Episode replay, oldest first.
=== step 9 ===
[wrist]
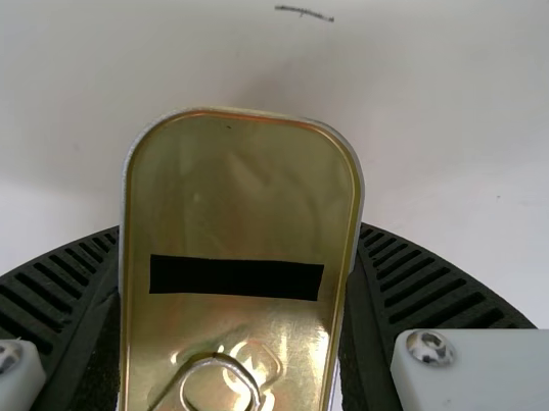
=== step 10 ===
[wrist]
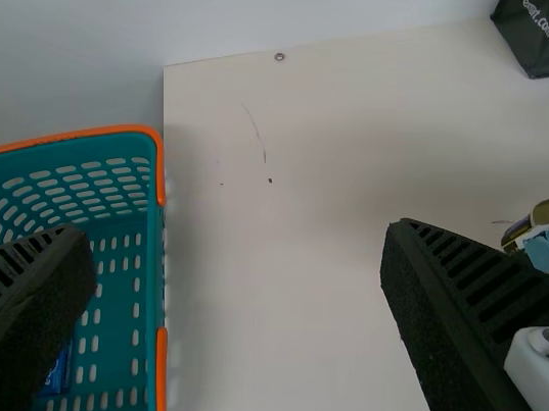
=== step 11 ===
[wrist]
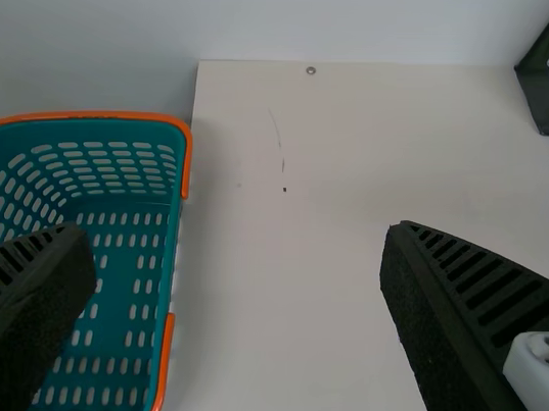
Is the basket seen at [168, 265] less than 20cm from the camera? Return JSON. {"answer": false}
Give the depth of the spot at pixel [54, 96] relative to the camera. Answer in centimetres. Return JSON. {"answer_cm": 66.2}
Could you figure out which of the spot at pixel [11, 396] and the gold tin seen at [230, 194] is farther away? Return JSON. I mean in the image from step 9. {"answer": "gold tin seen at [230, 194]"}
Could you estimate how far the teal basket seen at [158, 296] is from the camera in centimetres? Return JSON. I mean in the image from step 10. {"answer_cm": 36.7}
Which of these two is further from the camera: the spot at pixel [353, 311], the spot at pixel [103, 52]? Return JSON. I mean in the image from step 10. {"answer": "spot at pixel [103, 52]"}
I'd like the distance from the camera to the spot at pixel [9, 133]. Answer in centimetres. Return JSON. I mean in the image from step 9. {"answer_cm": 14.6}
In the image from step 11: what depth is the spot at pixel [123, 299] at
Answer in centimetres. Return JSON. {"answer_cm": 57.5}
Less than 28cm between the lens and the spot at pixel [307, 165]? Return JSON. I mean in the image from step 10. {"answer": false}
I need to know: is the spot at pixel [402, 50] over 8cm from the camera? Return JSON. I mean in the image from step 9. {"answer": true}
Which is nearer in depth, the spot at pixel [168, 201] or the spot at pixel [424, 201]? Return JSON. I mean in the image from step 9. {"answer": "spot at pixel [168, 201]"}
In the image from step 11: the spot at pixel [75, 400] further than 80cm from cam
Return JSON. {"answer": false}
